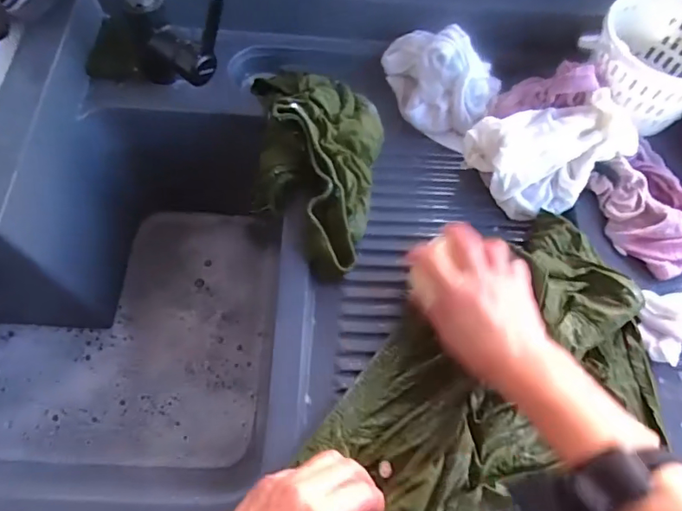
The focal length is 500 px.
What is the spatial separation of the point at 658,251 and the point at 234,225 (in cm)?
50.8

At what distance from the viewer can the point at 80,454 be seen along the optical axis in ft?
1.886

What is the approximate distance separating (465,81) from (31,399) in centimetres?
63.1

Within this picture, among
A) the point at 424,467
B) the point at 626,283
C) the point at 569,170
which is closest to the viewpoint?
the point at 424,467

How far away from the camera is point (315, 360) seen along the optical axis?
461 millimetres

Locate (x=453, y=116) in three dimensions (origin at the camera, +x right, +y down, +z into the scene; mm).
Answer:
(128, -159, 571)

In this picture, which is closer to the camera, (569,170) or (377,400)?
(377,400)

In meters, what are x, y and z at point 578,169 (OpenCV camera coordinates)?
(0.245, -0.088, 0.516)

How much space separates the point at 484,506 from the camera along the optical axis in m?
0.410

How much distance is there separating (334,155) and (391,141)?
0.118 m

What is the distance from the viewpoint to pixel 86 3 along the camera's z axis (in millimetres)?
564

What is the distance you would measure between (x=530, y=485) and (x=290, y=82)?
0.457 m

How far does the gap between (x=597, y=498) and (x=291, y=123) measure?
40.3 centimetres

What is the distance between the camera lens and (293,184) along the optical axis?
514mm

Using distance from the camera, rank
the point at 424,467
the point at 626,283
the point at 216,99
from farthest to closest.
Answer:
1. the point at 216,99
2. the point at 626,283
3. the point at 424,467

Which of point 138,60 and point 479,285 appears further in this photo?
point 138,60

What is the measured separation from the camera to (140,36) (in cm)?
52.0

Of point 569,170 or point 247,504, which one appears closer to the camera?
point 247,504

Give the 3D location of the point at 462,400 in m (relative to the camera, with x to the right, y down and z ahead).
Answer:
(0.106, 0.127, 0.433)

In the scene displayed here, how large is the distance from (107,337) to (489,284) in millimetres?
474

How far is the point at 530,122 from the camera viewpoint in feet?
1.674

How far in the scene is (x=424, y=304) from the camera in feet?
1.522

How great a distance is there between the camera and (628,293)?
457 mm
